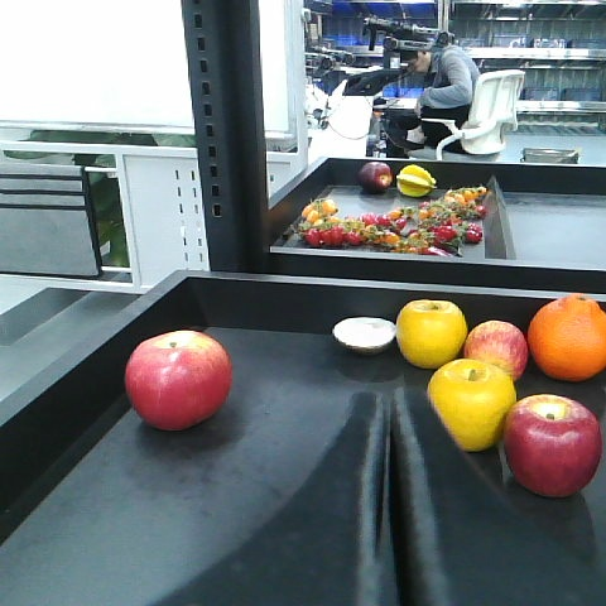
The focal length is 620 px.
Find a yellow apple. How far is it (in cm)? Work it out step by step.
Pixel: (431, 327)
Edges: (397, 334), (466, 334)
Span in pixels = 466 - 397 = 69 px
Actual span ≈ 7.8 cm
Distance from the camera = focal length × actual span / span in pixels = 620 × 7.8 / 69 = 70.1 cm
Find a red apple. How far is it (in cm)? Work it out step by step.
Pixel: (178, 379)
Edges: (178, 331), (178, 429)
Span in pixels = 429 - 331 = 98 px
Actual span ≈ 9.2 cm
Distance from the camera = focal length × actual span / span in pixels = 620 × 9.2 / 98 = 58.2 cm
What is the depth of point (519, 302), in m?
0.748
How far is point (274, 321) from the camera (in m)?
0.807
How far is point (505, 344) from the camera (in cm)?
66.0
